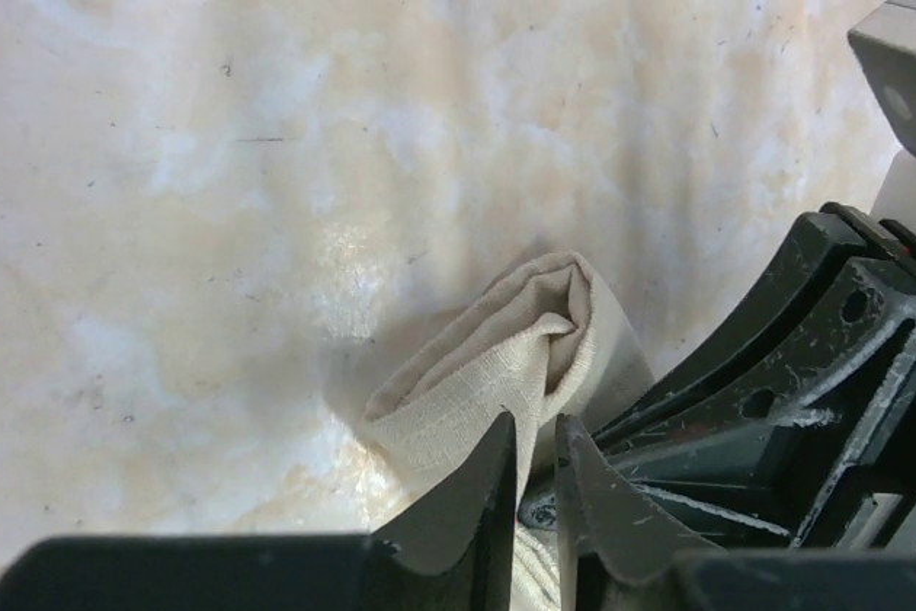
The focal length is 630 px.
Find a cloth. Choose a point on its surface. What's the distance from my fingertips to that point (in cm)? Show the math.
Where the fingertips would meet: pixel (536, 431), depth: about 14.9 cm
Cloth: pixel (537, 355), depth: about 17.1 cm
Forward = object depth - fingertip depth = 17.1 - 14.9 = 2.2 cm
Right of the fingertips: about 0.0 cm
Down from the fingertips: about -1.8 cm
Total distance = sqrt(forward^2 + right^2 + down^2) = sqrt(2.2^2 + 0.0^2 + (-1.8)^2) = 2.8 cm
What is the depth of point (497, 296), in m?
0.19
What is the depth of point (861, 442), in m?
0.16
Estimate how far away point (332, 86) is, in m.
0.15
